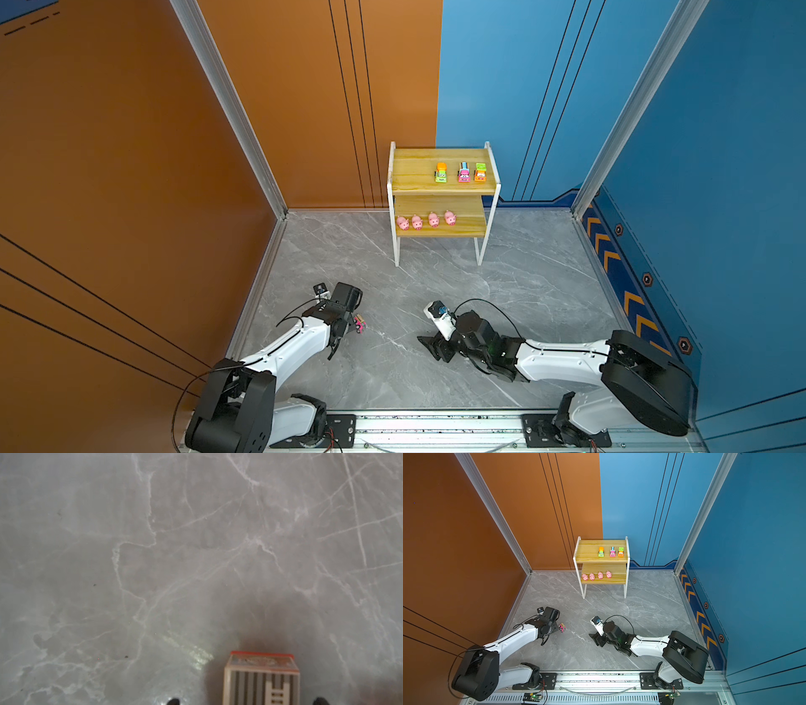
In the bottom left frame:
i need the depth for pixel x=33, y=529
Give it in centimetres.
15.2

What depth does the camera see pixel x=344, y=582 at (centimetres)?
10.8

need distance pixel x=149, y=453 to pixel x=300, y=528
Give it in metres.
0.090

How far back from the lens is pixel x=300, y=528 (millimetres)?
116

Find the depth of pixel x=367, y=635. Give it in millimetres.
103

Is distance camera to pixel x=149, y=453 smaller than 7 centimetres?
nope

